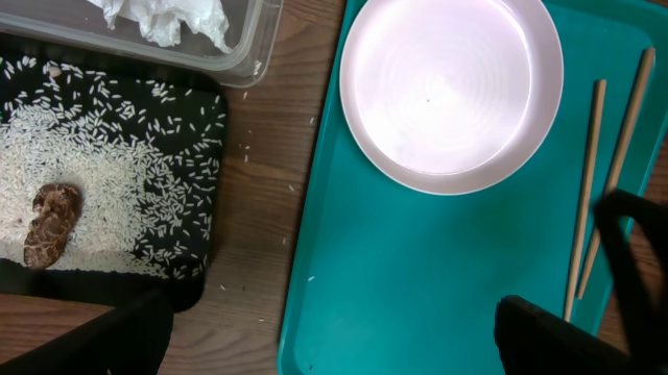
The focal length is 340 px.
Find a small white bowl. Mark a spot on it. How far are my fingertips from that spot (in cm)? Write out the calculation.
Where the fingertips would meet: pixel (331, 308), depth ≈ 9.5 cm
Small white bowl: pixel (453, 61), depth ≈ 28.8 cm
Ahead = object depth - fingertip depth = 28.8 - 9.5 = 19.3 cm
Right of the fingertips ≈ 10.2 cm
Down from the fingertips ≈ -14.2 cm
Distance = √(ahead² + right² + down²) = √(19.3² + 10.2² + (-14.2)²) = 26.0 cm
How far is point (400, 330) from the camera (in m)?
0.33
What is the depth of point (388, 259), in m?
0.31
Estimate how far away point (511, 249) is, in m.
0.32
